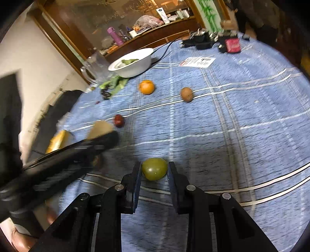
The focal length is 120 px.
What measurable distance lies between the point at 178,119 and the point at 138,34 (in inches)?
40.95

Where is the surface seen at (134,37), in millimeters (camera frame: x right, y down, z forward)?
(-161, -839, 775)

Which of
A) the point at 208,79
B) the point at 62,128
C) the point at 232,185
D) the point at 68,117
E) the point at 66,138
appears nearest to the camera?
the point at 232,185

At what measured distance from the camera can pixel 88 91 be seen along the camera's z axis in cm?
54.5

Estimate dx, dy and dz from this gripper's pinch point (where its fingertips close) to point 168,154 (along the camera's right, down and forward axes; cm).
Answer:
(1.7, -1.1, 1.1)

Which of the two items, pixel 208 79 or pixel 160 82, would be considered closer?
pixel 208 79

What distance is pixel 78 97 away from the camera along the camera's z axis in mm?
1185

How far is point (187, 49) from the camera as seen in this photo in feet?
0.984

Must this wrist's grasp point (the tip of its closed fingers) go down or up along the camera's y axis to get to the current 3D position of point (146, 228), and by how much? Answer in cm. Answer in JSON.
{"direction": "down", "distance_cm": 6.5}

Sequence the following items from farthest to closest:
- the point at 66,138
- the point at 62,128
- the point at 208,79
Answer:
the point at 62,128
the point at 66,138
the point at 208,79

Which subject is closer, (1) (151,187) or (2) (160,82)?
(1) (151,187)

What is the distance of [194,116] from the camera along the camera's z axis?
15.3cm

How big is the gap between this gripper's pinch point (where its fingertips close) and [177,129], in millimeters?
59

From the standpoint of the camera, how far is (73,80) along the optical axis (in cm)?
132.3

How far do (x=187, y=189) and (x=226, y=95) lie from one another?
14.6 centimetres

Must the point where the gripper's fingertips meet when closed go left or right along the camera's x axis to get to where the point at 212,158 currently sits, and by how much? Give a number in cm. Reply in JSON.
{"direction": "right", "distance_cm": 6.1}

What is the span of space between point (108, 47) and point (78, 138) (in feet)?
4.287

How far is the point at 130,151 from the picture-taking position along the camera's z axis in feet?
0.565

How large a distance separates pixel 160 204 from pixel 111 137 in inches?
3.59

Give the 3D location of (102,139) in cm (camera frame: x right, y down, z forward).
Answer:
(-5.4, 0.6, 11.9)

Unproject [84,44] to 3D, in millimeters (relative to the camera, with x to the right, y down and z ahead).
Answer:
(-820, -1062, 938)

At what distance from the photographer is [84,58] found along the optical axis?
1002 millimetres

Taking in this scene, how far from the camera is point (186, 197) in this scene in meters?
0.069

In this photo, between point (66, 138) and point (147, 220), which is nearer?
point (147, 220)

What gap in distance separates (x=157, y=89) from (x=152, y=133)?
0.370 feet

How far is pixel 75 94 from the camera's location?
1.165m

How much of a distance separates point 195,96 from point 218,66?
106 millimetres
